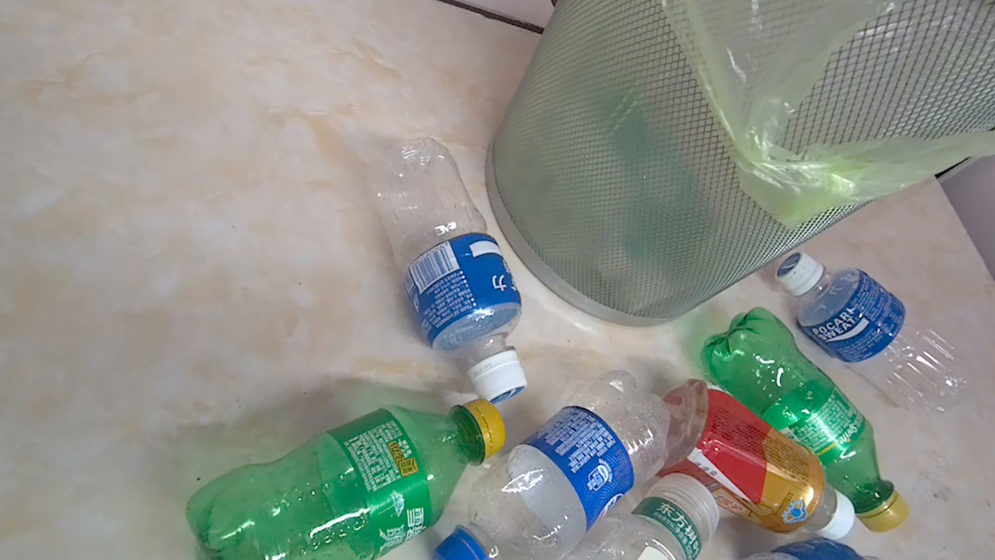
Is this statement false or true: the white-capped bottle at pixel <457, 276> is not to the left of the green bottle at pixel <295, 519>? Answer: true
If this image loads line by line from the bottom up, which of the green bottle at pixel <295, 519> or the white-capped bottle at pixel <457, 276> appears on screen first? Answer: the green bottle
